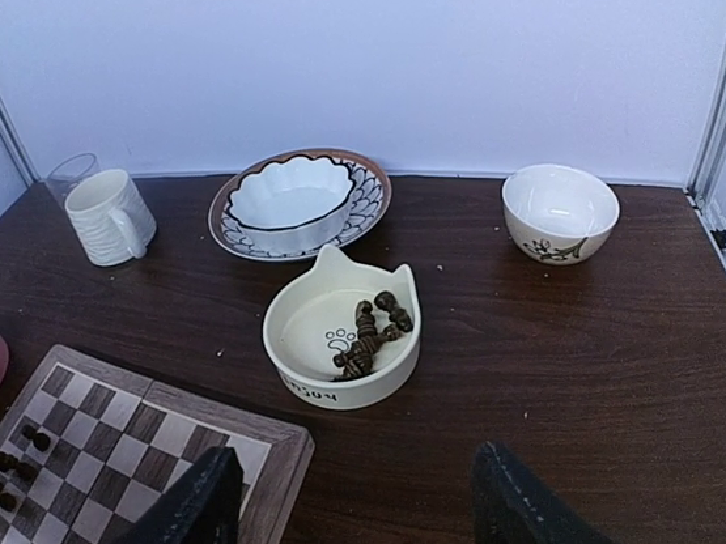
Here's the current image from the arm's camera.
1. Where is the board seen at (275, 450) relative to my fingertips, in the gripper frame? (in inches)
2.1in to the left, 6.5in down, 5.3in forward
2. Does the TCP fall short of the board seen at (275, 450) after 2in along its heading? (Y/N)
Y
